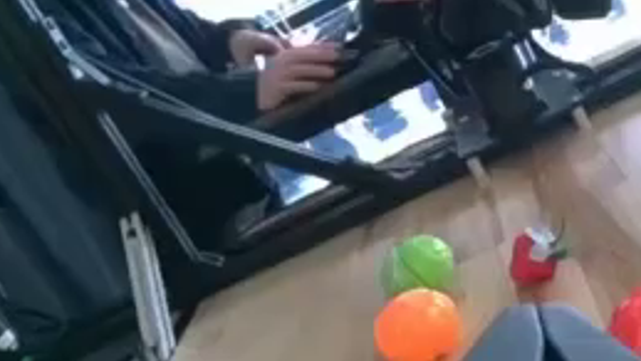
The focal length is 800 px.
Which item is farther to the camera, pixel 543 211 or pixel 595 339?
pixel 543 211

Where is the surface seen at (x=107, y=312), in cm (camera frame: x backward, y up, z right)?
(-87.2, -13.5, -21.0)

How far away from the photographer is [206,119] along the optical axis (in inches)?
30.76

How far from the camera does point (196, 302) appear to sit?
0.82 meters

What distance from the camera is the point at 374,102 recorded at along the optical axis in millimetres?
1215

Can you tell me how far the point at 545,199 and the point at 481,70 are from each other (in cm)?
16.9

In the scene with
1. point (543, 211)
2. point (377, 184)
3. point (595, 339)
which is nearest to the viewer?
point (595, 339)

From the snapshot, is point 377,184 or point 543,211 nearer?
point 543,211

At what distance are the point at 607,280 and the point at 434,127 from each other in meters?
0.49

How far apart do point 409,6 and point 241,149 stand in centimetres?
25.2

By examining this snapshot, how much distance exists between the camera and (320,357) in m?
0.57

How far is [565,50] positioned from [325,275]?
0.37 metres

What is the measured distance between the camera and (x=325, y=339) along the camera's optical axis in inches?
23.09

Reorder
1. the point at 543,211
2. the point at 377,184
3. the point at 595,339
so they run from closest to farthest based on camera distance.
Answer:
the point at 595,339 → the point at 543,211 → the point at 377,184

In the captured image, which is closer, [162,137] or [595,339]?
[595,339]

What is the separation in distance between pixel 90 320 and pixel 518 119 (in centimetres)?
47.9

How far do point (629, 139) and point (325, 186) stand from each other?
1.182ft

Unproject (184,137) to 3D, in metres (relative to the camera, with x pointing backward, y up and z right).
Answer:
(-0.773, 0.039, -0.118)

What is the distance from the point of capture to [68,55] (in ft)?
2.47

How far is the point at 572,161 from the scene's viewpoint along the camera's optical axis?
638 millimetres

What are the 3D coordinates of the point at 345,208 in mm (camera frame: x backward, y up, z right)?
(-791, -28, 28)

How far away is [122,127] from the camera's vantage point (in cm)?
77.7

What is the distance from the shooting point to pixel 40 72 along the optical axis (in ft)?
2.47
